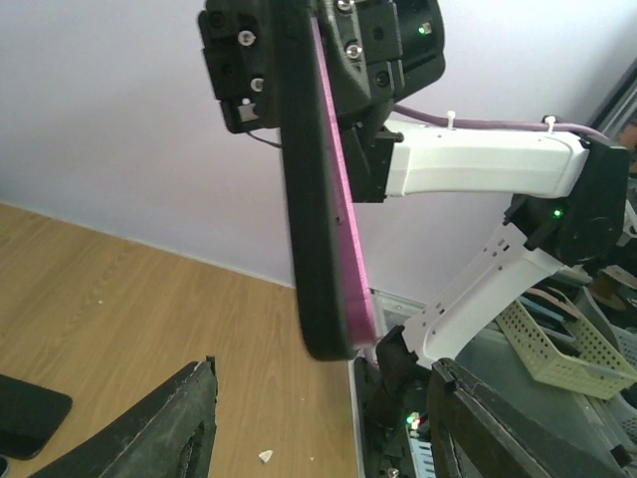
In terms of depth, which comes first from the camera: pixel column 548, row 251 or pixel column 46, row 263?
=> Pixel column 548, row 251
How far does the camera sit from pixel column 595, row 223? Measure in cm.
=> 35.9 centimetres
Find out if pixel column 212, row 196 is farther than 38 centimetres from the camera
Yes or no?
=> Yes
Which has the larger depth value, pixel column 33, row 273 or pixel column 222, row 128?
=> Pixel column 222, row 128
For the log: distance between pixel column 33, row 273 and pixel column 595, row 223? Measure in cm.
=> 70.4 centimetres
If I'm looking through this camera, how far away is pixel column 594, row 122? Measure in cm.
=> 65.0 centimetres
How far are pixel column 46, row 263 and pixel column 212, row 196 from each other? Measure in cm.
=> 28.2 centimetres
